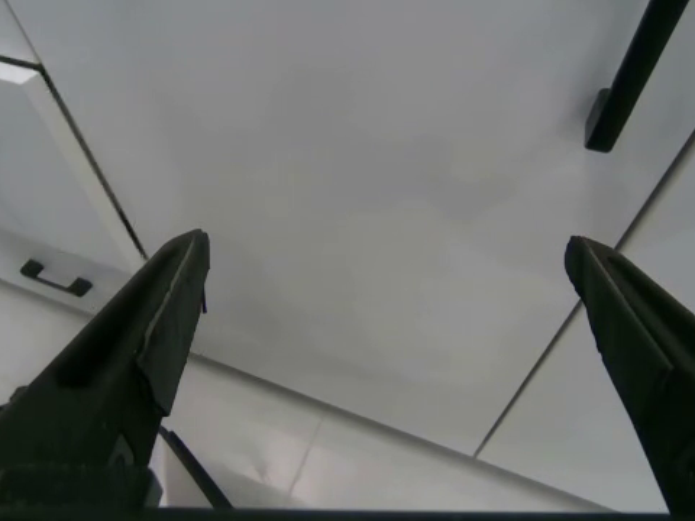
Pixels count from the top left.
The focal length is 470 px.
1. Is the distance from the camera to the spot at (x=340, y=168) smaller than the distance from the camera to the spot at (x=487, y=497)? True or false?
true
2. Compute the depth of the spot at (x=568, y=443) in camera coordinates.
approximately 47.0 centimetres
3. Tell me how far it is between the spot at (x=445, y=295) and the spot at (x=568, y=443).
approximately 23.6 centimetres
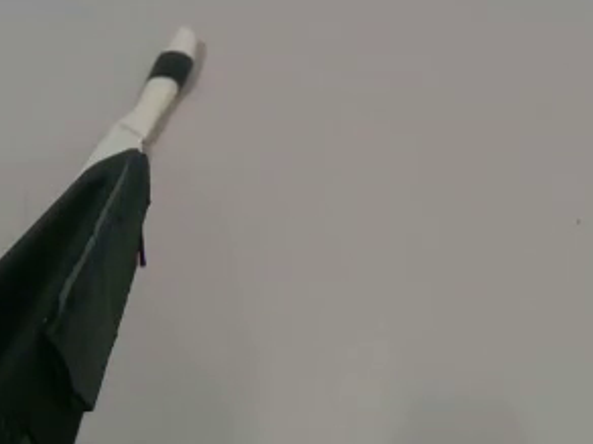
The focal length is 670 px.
4. Is the distance from the camera to the spot at (x=137, y=378) smaller than the distance from the camera to the spot at (x=248, y=189)? True or false?
true
5. Compute the depth of the spot at (x=380, y=161) in camera coordinates.
approximately 38.4 centimetres
6. Tell me how far it is between the spot at (x=589, y=146) and the spot at (x=137, y=378).
approximately 27.7 centimetres
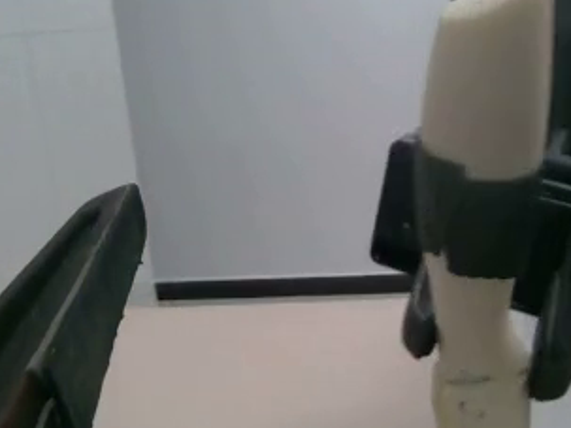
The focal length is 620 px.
7. Is the distance from the camera to the spot at (x=334, y=166) smaller than the distance from the camera to the spot at (x=360, y=362)? True or false?
false
8. Compute the depth of the spot at (x=215, y=29) in camera coordinates.
approximately 151.8 centimetres
9. Tell me how far it is between the spot at (x=272, y=272) and the spot at (x=16, y=240).
approximately 82.5 centimetres
